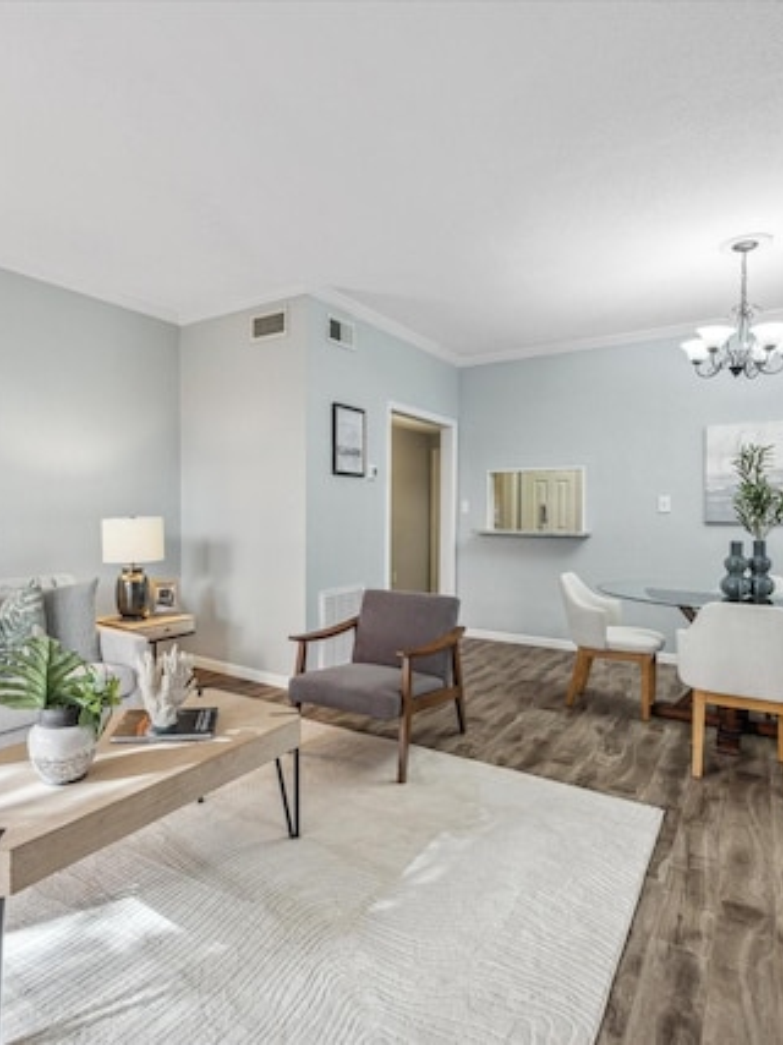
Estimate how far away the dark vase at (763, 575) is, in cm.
317.1
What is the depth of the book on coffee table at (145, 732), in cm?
207.0
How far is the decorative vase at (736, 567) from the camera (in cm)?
322.5
